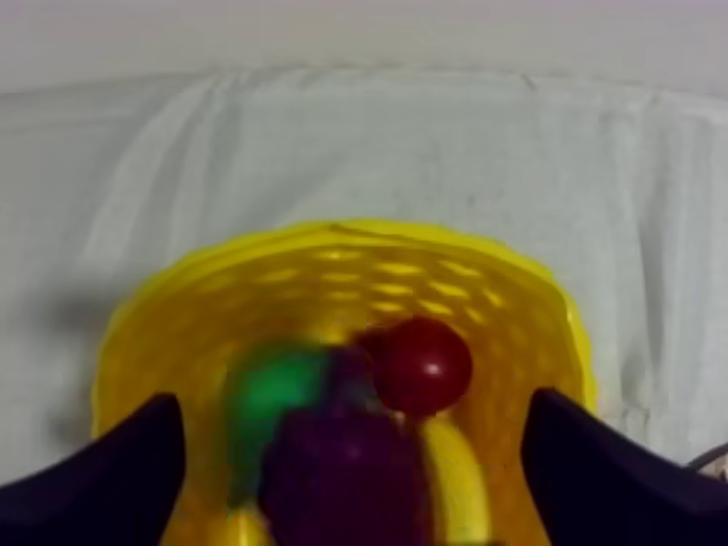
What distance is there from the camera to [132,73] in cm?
40.7

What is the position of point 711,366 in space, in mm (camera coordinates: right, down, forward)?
(235, 62, 324)

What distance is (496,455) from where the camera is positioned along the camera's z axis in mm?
270

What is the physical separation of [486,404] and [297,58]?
11.05 inches

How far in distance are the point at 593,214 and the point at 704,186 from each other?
10.5 cm

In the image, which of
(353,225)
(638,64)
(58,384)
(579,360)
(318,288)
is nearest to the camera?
(579,360)

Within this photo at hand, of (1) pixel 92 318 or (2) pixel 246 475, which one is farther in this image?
(1) pixel 92 318

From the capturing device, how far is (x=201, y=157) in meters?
0.380

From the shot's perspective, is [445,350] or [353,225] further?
[445,350]

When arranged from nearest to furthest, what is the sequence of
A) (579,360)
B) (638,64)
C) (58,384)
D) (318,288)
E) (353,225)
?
(579,360) < (353,225) < (318,288) < (58,384) < (638,64)

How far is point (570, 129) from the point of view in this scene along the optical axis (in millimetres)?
386

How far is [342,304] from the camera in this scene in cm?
28.6

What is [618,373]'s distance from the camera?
325mm

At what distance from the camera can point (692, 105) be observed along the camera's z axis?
39.3cm

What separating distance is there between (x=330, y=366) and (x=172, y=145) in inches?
8.48

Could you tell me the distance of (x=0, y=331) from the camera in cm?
34.6

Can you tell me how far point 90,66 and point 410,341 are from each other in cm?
33.9

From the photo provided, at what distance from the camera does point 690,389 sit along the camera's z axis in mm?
319

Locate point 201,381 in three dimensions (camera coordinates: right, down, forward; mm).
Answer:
(-83, 56, 277)

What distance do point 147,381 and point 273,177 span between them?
7.08 inches

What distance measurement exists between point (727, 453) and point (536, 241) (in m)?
0.196

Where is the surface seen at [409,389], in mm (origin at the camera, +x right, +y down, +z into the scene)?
(23, 60, 283)

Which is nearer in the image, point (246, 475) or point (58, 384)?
point (246, 475)
